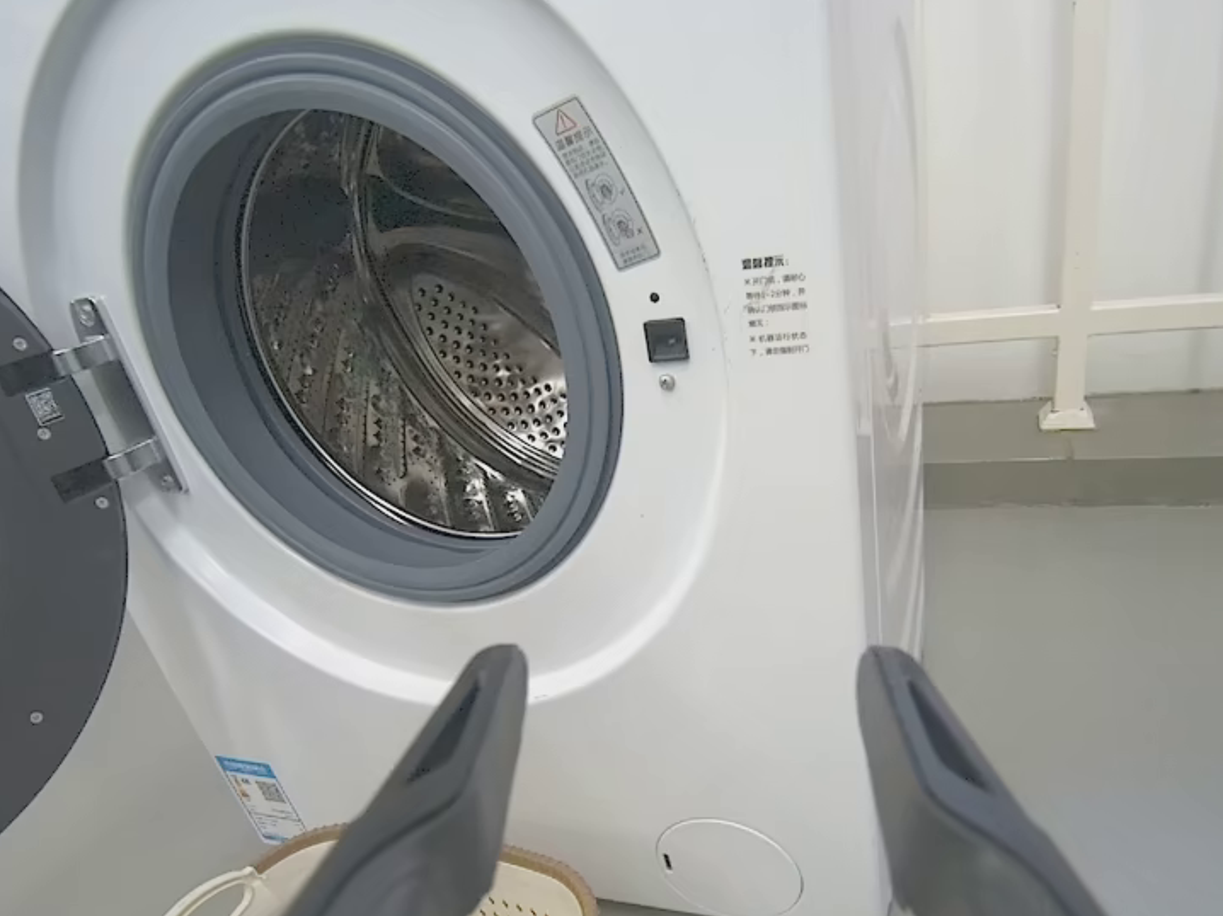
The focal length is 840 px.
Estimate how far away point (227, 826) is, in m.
0.806
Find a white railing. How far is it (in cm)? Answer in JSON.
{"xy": [1085, 317], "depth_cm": 102.0}
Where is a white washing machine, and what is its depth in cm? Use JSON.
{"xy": [428, 201], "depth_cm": 71.5}
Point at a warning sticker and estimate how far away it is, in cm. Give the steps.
Location: (564, 121)
Edge pixels: (554, 106), (643, 261)
Size in pixels = √((643 - 554)² + (261 - 106)²) = 179 px
True size ≈ 7.8 cm
Depth = focal length × true size / size in pixels = 840 × 7.8 / 179 = 36.6 cm
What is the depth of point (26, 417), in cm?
48.7
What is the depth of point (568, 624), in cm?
52.4
